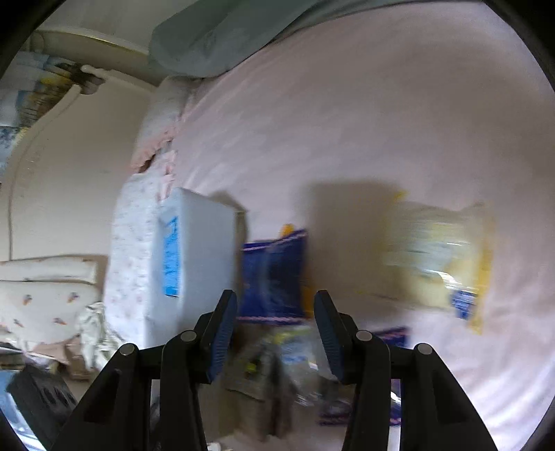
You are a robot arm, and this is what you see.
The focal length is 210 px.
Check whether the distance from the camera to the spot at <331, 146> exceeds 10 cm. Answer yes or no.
Yes
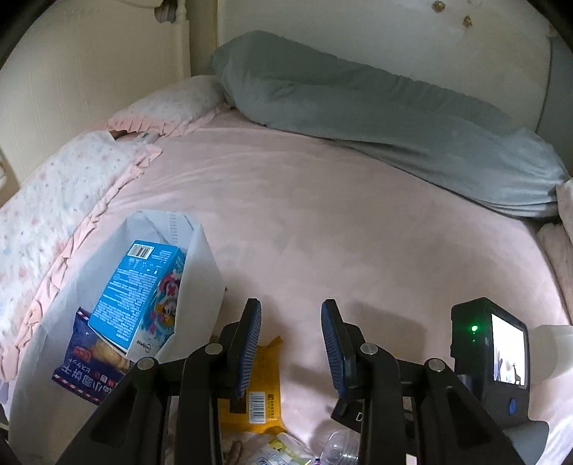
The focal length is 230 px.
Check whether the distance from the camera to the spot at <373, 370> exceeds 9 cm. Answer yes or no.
No
